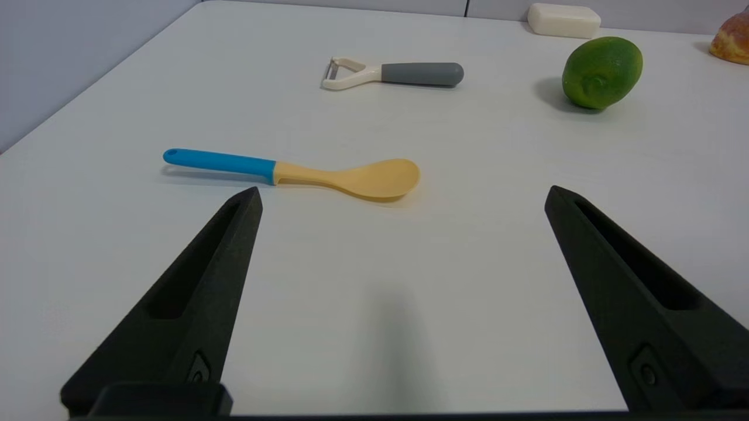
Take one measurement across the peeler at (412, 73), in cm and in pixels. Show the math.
Physical size ≈ 14.4 cm
Endpoints: (325, 73), (463, 73)
Apparent size = 463 − 325 = 138 px
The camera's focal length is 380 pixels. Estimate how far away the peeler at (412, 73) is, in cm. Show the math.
Distance from the camera = focal length × physical size / apparent size = 380 × 14.4 / 138 = 39.7 cm
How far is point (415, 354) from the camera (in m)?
0.187
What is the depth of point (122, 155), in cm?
28.7
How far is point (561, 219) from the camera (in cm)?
11.2
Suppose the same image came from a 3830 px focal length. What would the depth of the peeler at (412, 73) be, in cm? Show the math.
Distance from the camera = focal length × physical size / apparent size = 3830 × 14.4 / 138 = 399.7 cm
